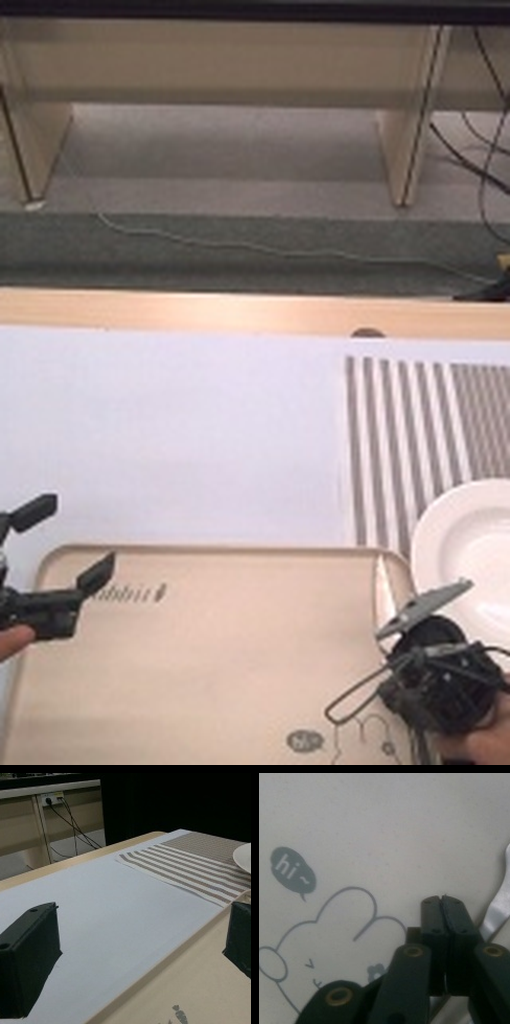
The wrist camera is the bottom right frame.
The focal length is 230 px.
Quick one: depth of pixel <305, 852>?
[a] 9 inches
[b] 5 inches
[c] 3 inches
b
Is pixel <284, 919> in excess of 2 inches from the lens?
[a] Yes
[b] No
a
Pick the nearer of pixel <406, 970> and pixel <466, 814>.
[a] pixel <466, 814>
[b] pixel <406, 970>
b
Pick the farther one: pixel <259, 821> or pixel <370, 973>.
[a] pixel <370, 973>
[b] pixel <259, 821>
b
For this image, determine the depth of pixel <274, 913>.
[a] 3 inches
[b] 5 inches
b
